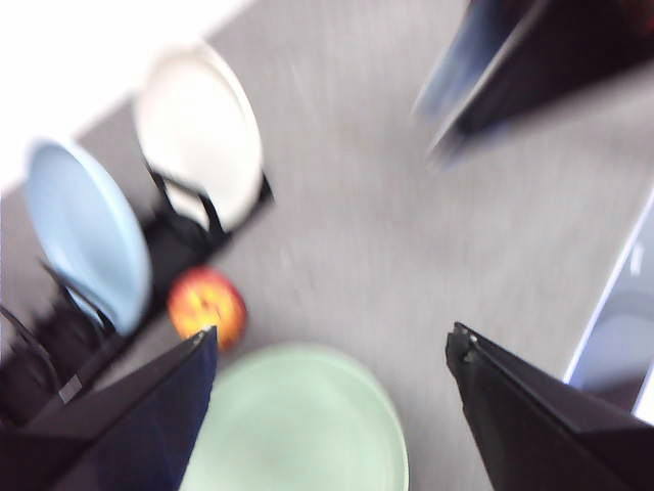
[INFO] EE-frame delta to the plate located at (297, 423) (inches; use signs: + is right and down and forward): (-1.3, 8.6, 8.5)
[INFO] forward distance from the fingertips along the approach axis to the apple (inches): 10.7
[INFO] the apple L/R of the jaws: left
